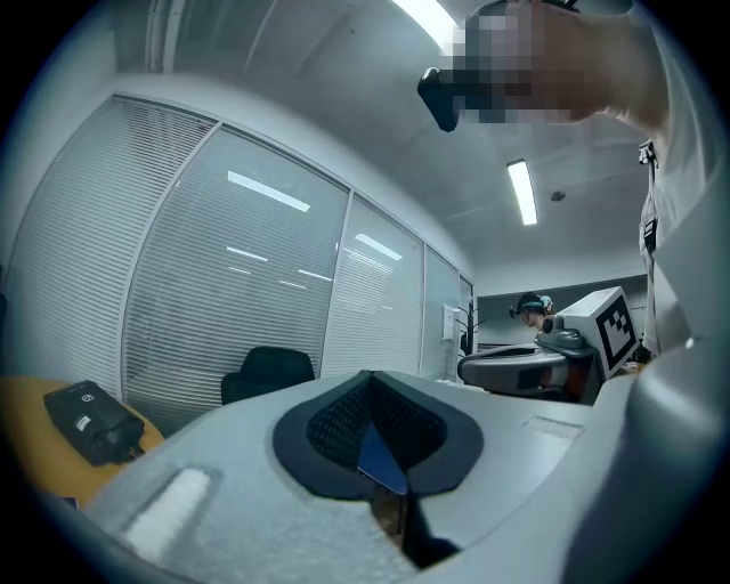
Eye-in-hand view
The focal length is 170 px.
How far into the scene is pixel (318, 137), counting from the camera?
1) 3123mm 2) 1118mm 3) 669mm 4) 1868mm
2
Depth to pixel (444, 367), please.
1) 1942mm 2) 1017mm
1
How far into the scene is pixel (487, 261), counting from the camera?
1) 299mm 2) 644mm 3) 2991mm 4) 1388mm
3
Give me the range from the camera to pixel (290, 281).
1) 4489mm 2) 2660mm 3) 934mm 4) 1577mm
3
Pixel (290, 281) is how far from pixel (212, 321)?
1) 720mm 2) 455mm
2
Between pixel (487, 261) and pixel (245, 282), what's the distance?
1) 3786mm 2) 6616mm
1
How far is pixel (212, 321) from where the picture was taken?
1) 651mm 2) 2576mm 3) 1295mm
1
